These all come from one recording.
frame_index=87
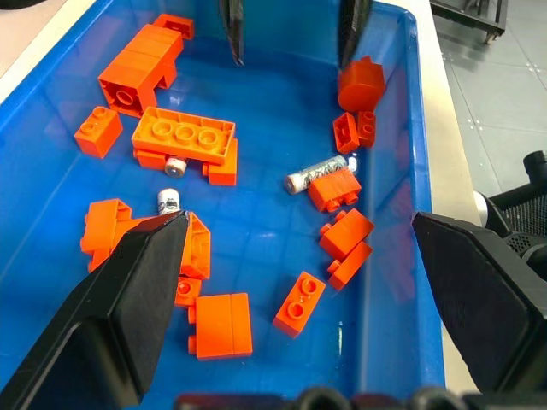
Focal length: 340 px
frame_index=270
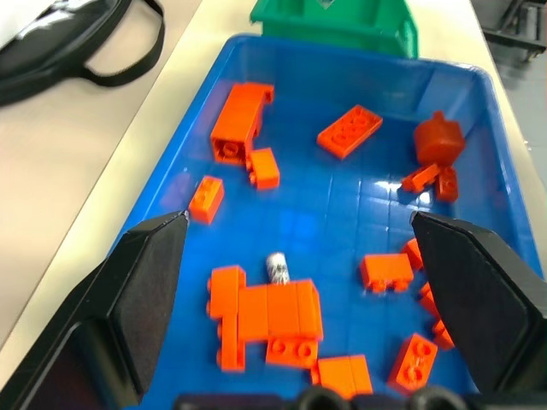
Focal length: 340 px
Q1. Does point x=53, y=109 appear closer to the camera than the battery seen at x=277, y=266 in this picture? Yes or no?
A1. No

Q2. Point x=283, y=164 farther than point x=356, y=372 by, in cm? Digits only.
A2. 10.4

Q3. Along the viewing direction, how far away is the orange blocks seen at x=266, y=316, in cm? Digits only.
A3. 19.2

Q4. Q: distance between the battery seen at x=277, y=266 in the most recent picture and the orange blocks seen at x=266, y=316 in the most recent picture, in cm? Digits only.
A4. 3.9

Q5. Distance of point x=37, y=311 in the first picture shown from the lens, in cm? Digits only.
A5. 17.2

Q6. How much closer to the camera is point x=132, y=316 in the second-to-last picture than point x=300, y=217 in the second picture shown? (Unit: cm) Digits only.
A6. 19.3

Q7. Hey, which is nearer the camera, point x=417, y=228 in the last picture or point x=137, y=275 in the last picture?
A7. point x=137, y=275 in the last picture

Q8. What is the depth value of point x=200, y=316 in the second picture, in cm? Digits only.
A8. 21.2

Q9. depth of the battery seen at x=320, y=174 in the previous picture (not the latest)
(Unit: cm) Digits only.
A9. 22.6

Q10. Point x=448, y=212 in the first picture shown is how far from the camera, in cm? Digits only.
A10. 23.7

